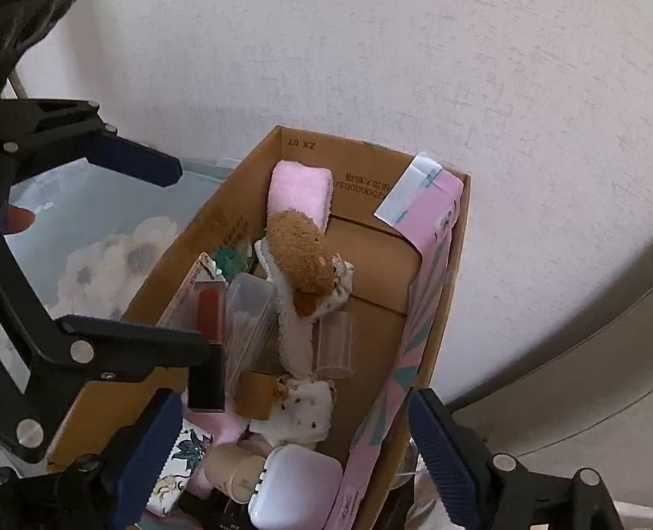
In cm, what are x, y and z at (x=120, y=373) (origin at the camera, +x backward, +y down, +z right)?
(-9.3, 3.5, -6.9)

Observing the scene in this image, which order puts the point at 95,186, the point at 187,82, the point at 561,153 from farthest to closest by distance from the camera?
the point at 95,186, the point at 187,82, the point at 561,153

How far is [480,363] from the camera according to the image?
16.85 inches

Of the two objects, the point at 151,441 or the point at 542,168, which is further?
the point at 542,168

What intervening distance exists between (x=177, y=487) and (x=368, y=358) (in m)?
0.172

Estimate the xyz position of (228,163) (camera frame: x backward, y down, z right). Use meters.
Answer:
(-0.351, -0.116, -0.106)

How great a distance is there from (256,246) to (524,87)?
237mm

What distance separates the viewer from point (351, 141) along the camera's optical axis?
26.0cm

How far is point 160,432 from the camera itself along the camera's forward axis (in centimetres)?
8.7

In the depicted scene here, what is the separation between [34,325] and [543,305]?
395mm

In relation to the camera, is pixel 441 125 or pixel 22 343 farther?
pixel 441 125

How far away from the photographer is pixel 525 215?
0.795ft

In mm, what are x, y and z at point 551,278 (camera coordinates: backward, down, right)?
(-272, 6, 220)

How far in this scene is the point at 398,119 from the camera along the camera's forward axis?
23.8 cm

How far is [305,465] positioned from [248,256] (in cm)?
16.8

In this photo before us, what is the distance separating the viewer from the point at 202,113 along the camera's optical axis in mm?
305

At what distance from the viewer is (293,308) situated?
23.4cm

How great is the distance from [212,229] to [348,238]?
0.135 metres

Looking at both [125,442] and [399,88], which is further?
[399,88]

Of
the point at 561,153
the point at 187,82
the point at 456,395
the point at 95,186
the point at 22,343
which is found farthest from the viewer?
the point at 456,395

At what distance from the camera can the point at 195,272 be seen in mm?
201

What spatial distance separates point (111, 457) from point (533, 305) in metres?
0.373

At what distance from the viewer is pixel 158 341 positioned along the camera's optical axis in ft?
0.350
